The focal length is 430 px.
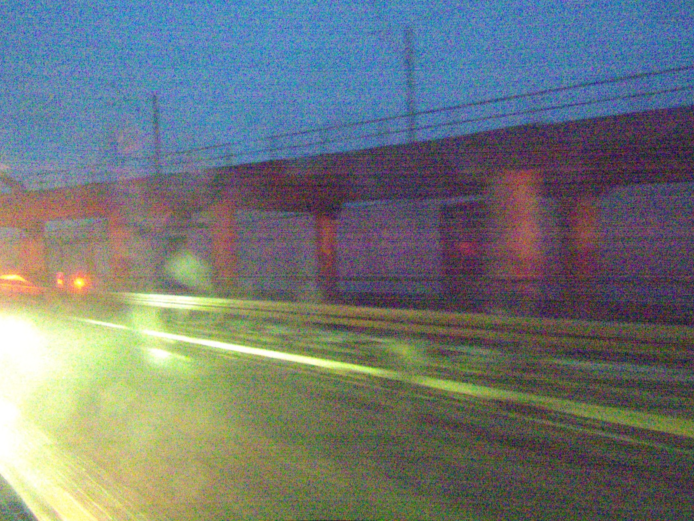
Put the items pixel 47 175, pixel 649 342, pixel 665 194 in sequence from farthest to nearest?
pixel 47 175, pixel 665 194, pixel 649 342

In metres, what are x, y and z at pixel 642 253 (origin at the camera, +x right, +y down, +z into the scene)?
(14.54, -0.35, 21.96)

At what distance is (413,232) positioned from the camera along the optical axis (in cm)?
3018

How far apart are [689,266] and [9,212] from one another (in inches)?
1580

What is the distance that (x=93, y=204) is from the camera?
25063 mm

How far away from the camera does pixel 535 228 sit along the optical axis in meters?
11.2

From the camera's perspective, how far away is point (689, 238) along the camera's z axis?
819 inches

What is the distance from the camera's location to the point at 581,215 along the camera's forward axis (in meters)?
16.7

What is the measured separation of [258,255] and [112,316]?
97.0ft

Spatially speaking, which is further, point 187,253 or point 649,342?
point 187,253

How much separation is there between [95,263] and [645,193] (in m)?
72.0

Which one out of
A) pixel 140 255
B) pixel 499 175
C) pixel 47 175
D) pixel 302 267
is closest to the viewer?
pixel 499 175

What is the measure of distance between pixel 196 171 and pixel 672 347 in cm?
1907

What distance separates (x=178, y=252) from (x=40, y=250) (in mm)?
16506

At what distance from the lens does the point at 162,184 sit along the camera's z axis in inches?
823

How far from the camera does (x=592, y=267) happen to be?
16800 mm

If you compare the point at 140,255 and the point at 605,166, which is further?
the point at 140,255

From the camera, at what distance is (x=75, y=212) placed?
89.5 ft

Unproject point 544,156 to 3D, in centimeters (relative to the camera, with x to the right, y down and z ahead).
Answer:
(476, -245, 1062)

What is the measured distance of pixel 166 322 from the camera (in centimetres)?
1037

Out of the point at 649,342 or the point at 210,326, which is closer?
the point at 649,342

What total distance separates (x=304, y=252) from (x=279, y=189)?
18083 mm

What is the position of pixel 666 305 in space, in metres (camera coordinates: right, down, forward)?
(15.38, 2.07, 21.46)
